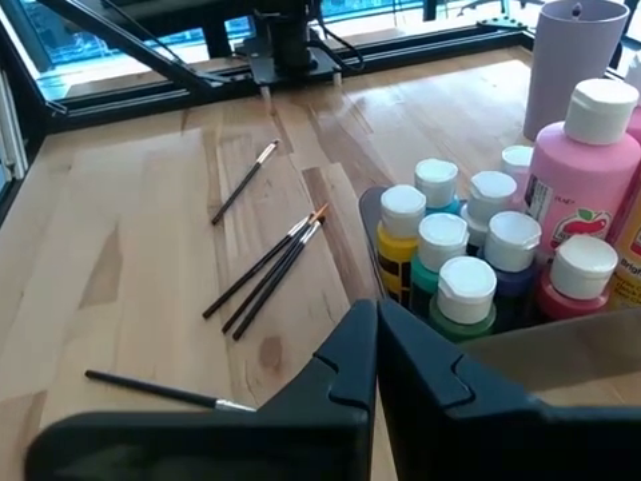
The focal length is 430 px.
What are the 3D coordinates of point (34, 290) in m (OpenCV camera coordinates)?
(-0.250, 0.044, 0.385)

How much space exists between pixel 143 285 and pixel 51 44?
3.51 meters

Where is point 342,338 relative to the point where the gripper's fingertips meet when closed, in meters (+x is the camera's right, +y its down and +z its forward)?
(-0.011, 0.000, -0.029)

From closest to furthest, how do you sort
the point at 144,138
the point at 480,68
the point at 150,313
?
the point at 150,313, the point at 144,138, the point at 480,68

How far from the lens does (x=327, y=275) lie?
14.19 inches

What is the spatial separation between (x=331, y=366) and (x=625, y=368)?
0.28 metres

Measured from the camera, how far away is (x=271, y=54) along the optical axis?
0.67 metres

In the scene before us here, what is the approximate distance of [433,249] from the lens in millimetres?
231

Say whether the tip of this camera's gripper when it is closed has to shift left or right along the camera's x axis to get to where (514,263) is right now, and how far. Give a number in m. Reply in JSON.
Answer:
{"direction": "right", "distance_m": 0.091}

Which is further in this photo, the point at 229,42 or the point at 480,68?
the point at 229,42

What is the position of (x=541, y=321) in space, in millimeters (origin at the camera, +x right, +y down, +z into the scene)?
(128, 47, 243)

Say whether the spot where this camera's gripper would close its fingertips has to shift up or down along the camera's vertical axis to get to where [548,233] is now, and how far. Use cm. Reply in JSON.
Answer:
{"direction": "up", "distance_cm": 2.3}

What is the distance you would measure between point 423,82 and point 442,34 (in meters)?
0.15

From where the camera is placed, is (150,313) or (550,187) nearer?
(550,187)

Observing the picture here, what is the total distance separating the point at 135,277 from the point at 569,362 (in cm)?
34.0

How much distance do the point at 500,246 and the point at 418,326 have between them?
165 millimetres

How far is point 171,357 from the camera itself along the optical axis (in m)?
0.32

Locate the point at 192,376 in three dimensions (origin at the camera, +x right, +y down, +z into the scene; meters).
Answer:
(-0.089, 0.095, 0.304)

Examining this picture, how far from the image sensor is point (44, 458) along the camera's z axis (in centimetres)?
3.5

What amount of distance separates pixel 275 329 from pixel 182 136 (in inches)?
13.56

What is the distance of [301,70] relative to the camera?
632 mm

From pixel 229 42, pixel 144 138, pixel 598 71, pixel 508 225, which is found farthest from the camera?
pixel 229 42

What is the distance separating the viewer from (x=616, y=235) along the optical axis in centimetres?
23.8

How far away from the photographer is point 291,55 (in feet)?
2.04

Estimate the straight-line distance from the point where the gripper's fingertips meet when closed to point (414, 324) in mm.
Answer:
23

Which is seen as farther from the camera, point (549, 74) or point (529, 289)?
point (549, 74)

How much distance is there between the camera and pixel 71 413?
29.3 centimetres
